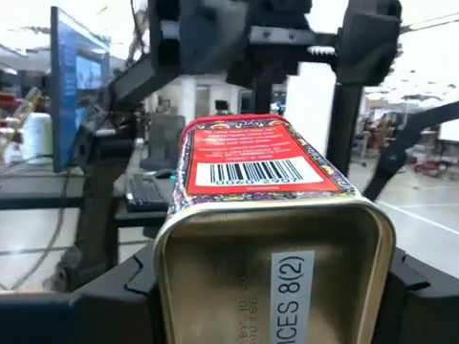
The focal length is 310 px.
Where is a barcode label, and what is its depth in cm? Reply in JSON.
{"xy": [288, 171], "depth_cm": 7.3}
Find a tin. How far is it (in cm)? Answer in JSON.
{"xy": [273, 249], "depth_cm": 6.1}
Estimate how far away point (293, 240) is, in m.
0.06
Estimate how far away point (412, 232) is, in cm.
348.9
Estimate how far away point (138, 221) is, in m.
1.09
